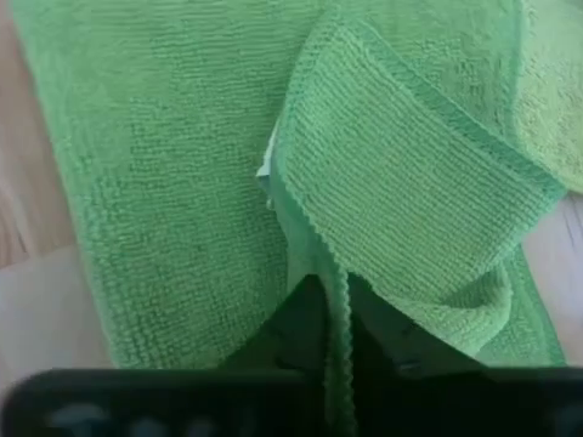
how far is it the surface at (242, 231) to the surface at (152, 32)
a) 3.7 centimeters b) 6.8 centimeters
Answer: b
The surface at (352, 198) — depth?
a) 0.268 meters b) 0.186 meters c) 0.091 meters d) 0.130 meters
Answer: d
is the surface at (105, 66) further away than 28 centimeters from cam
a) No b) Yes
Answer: a
